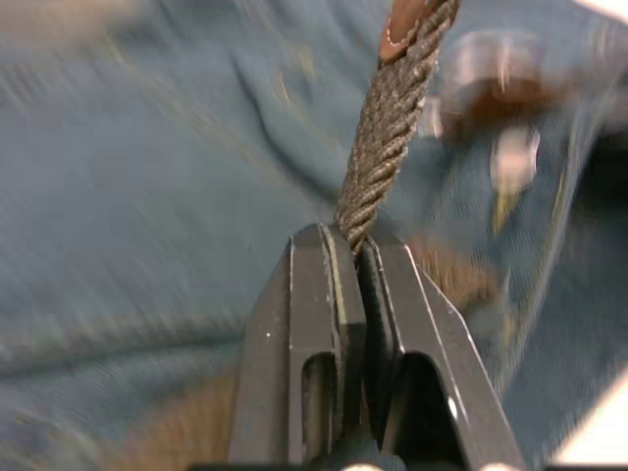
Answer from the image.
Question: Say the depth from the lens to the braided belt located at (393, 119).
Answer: Depth: 7.8 cm.

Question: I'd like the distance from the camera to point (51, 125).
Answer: Approximately 20.8 cm.

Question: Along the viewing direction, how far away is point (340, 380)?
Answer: It's roughly 6.1 cm from the lens.

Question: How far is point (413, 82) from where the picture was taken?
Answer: Estimated at 7.6 cm.

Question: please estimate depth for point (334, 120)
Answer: I'd say 22.2 cm.

